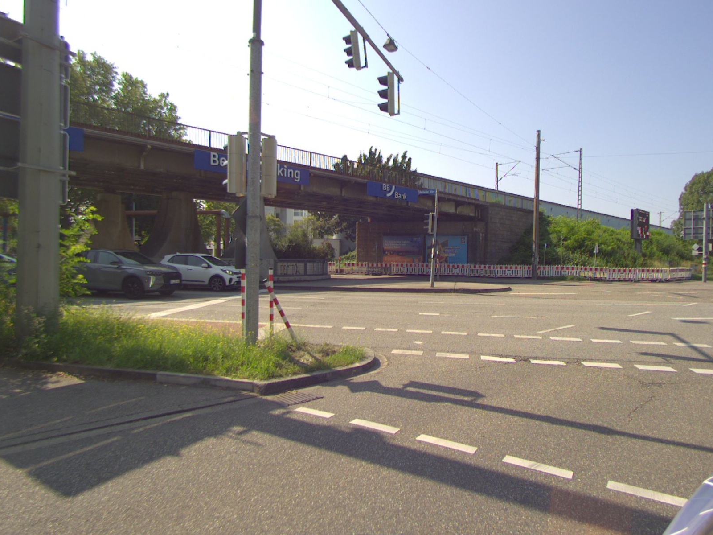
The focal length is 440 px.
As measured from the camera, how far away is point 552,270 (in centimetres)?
3568

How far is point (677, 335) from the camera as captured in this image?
335 inches

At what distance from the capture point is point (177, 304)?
13.1 metres

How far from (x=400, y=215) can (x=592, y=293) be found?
24.4 m

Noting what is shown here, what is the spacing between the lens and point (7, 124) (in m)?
6.66

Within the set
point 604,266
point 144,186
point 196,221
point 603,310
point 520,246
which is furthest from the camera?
point 196,221

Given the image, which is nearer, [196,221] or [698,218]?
[698,218]

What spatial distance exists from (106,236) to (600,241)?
125 ft

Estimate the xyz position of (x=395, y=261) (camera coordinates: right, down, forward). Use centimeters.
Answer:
(349, -58, 3957)

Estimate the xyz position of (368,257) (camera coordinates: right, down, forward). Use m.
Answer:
(1.10, -0.85, 40.35)

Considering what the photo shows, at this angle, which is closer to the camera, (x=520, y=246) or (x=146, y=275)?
(x=146, y=275)

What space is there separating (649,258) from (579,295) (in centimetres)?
2933

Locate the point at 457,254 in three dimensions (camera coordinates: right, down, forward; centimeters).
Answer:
(885, -108, 3834)

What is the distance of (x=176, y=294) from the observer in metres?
16.5

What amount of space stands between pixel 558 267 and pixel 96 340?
3556 centimetres

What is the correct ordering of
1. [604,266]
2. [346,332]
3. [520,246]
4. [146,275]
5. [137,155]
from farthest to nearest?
1. [520,246]
2. [604,266]
3. [137,155]
4. [146,275]
5. [346,332]

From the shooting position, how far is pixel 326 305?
13.2 m

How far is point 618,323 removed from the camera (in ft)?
32.6

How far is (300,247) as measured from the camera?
44060 millimetres

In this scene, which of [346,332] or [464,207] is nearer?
[346,332]

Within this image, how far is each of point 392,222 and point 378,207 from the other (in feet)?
14.3

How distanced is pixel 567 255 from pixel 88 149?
35.2 meters

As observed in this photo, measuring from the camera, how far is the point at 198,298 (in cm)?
1472
